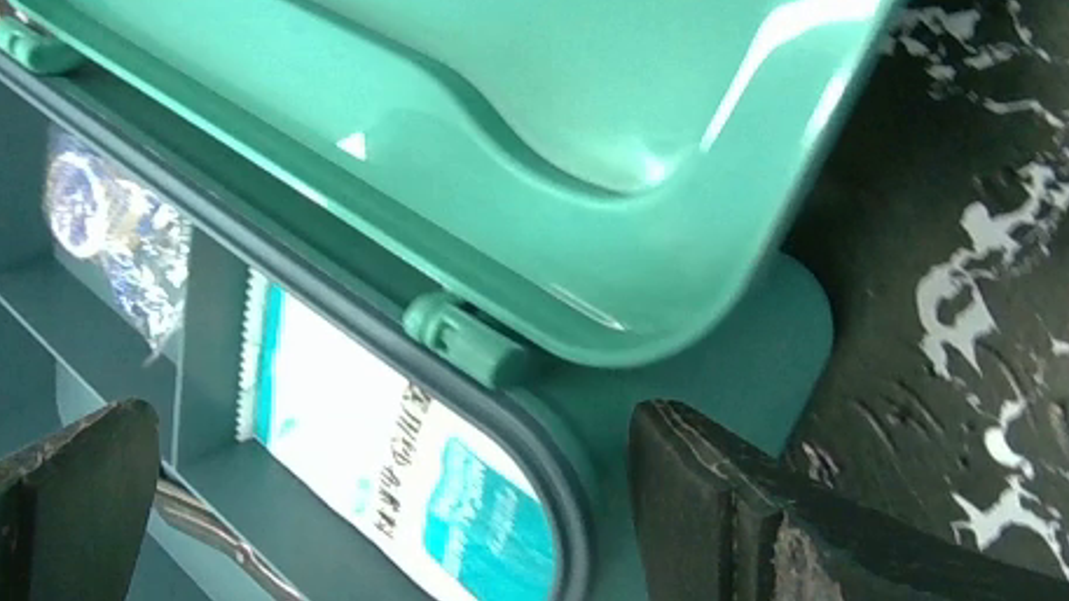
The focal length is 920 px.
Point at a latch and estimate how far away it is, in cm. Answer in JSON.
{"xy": [457, 335], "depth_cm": 14.8}
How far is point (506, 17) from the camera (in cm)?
17.1
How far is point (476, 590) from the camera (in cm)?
19.2
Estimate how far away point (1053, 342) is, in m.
0.203
